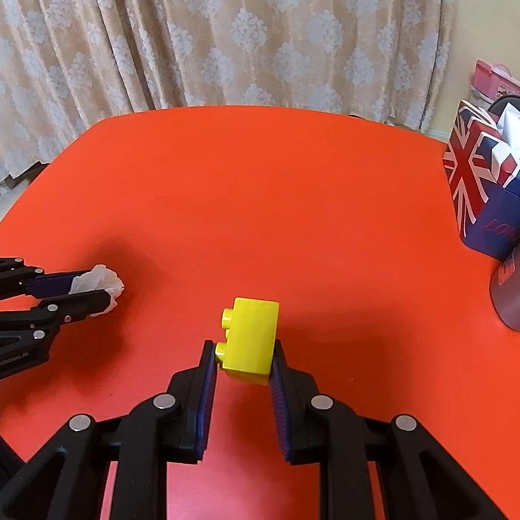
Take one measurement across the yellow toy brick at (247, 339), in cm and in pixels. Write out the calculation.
Actual span ~ 2.0 cm
Edge pixels: (225, 336), (273, 344)
Span in the image = sqrt((273 - 225)**2 + (344 - 336)**2) = 49 px
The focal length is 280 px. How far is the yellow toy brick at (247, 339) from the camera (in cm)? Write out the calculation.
Distance = focal length * actual span / span in the image = 280 * 2.0 / 49 = 11.4 cm
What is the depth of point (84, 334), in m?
0.206
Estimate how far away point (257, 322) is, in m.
0.115
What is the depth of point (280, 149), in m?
0.308
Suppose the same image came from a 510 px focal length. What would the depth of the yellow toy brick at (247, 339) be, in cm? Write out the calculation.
Distance = focal length * actual span / span in the image = 510 * 2.0 / 49 = 20.8 cm
